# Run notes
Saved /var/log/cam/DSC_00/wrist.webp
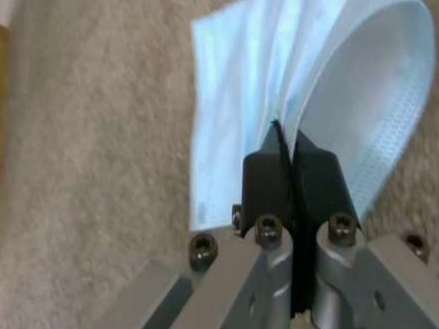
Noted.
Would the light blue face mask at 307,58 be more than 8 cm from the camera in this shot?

Yes

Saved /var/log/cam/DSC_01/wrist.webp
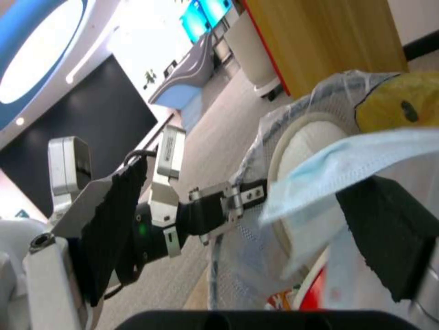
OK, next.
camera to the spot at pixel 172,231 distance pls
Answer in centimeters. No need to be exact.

Around 22 cm

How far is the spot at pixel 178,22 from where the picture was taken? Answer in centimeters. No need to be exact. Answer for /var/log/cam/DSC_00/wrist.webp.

Around 29 cm

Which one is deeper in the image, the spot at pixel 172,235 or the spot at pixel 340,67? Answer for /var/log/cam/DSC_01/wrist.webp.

The spot at pixel 340,67

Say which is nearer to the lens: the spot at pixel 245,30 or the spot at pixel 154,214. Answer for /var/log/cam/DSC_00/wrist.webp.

The spot at pixel 245,30

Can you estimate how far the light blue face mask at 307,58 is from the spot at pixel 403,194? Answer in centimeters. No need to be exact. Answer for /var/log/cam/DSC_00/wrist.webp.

Around 7 cm

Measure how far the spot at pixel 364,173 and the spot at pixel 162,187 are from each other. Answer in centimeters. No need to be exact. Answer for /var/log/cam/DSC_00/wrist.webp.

Around 17 cm

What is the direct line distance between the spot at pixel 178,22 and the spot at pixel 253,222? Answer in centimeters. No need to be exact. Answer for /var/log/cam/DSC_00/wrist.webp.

Around 23 cm

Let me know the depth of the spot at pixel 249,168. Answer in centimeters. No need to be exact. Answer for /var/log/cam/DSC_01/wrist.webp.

Around 20 cm

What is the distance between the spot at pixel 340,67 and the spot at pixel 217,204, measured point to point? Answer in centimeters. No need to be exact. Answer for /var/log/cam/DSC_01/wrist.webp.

Around 35 cm

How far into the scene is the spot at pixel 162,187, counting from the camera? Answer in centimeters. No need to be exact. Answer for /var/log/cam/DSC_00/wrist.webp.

Around 27 cm

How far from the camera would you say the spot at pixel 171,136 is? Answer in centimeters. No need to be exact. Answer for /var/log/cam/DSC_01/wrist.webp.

Around 20 cm

